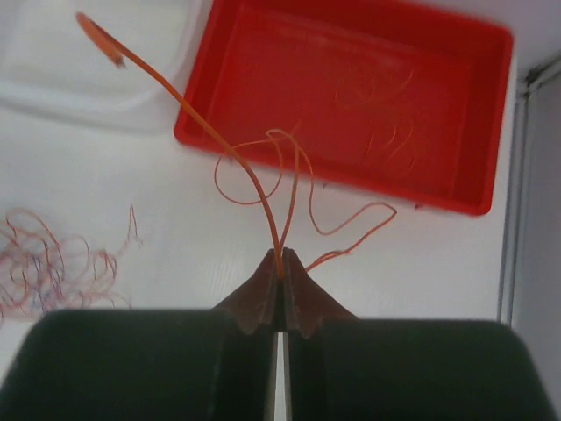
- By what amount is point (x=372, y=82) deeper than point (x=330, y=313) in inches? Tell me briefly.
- The range offset of point (x=372, y=82) beyond point (x=330, y=313) is 18.9 inches.
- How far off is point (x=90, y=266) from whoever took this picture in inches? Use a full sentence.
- Relative to the camera, point (x=90, y=266) sits at a depth of 19.4 inches.
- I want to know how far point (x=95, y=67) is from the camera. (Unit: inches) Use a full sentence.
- The distance between the camera and point (x=95, y=67) comes out to 20.9 inches.
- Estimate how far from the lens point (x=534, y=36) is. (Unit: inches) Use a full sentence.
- Seen from the camera, point (x=534, y=36) lies at a depth of 21.9 inches.
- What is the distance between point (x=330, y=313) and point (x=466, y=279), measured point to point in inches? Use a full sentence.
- Measured point to point, point (x=330, y=313) and point (x=466, y=279) are 21.4 inches apart.
